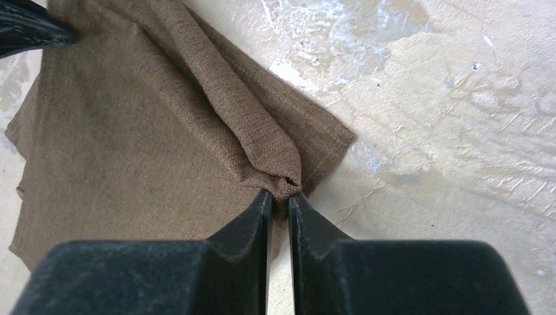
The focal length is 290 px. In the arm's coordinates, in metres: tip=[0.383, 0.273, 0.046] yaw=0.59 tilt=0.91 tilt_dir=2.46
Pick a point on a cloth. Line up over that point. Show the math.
Cloth: at (157, 127)
Going straight down, the gripper lands at: (298, 184)
Gap right in the picture ≈ -0.105 m
Gap up in the picture ≈ 0.038 m
Picture right, in the arm's axes = (cos(yaw), sin(yaw)) = (cos(0.59), sin(0.59)) = (0.831, 0.556)
Picture up, in the arm's axes = (-sin(yaw), cos(yaw)) = (-0.556, 0.831)
Move = gap right × picture right + gap up × picture up = -0.105 × (0.831, 0.556) + 0.038 × (-0.556, 0.831) = (-0.108, -0.027) m
Goal = tip + move = (0.383, 0.273) + (-0.108, -0.027) = (0.275, 0.246) m
Length of the move = √((-0.108)² + (-0.027)²) = 0.111 m
Lined up before moving (within 0.02 m)? 0.111 ≥ 0.02, so no
